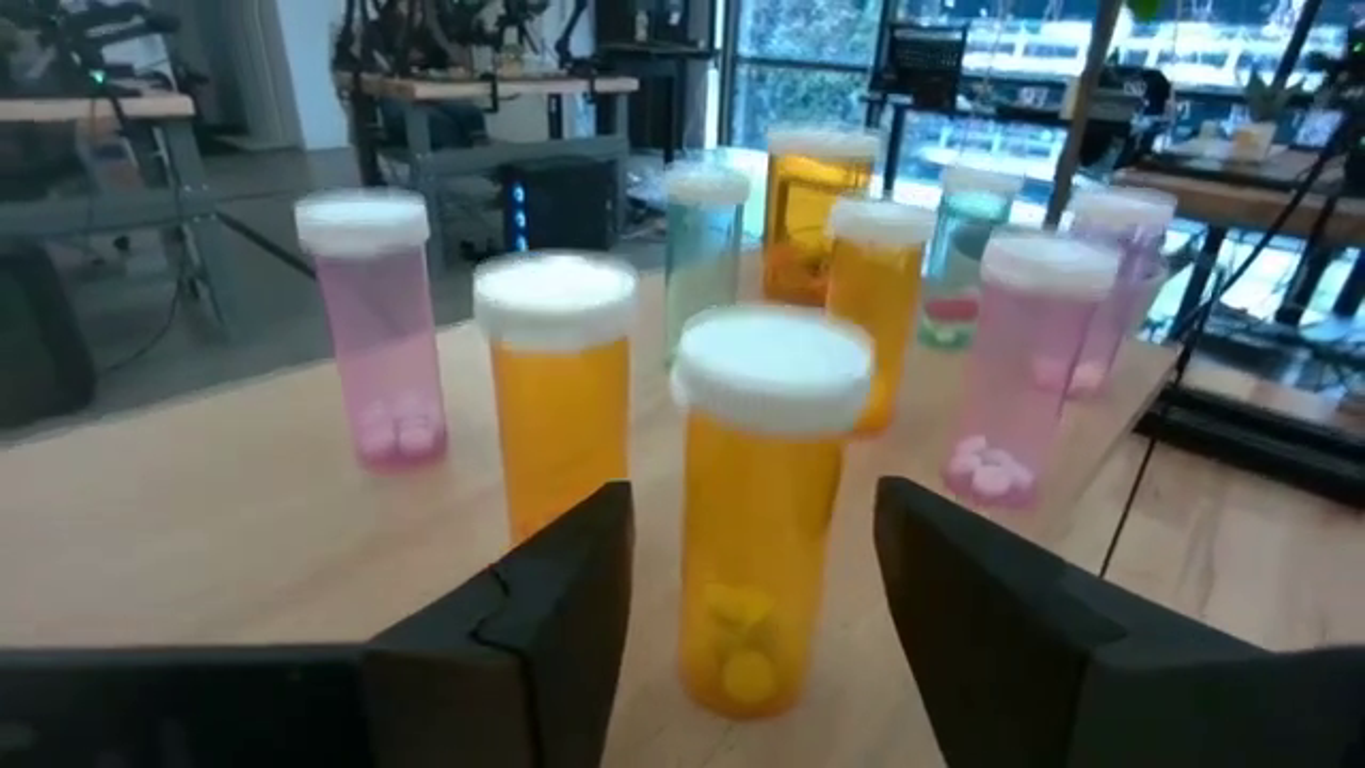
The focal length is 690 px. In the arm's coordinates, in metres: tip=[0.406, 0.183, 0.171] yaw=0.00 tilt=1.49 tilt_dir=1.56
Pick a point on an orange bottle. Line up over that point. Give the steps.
Orange bottle: at (762, 506)
Going straight down, the gripper lands at: (753, 511)
Gap right in the picture ≈ 0.000 m
Gap up in the picture ≈ -0.009 m
Picture right, in the arm's axes = (cos(yaw), sin(yaw)) = (cos(0.00), sin(0.00)) = (1.000, 0.000)
Picture up, in the arm's axes = (-sin(yaw), cos(yaw)) = (0.000, 1.000)
Move = gap right × picture right + gap up × picture up = 0.000 × (1.000, 0.000) + (-0.009) × (0.000, 1.000) = (0.000, -0.009) m
Target = tip + move = (0.406, 0.183) + (0.000, -0.009) = (0.406, 0.174) m
Distance to move = √(0.000² + (-0.009)²) = 0.009 m
Lined up before the move (within 0.02 m)? 0.009 < 0.02, so yes
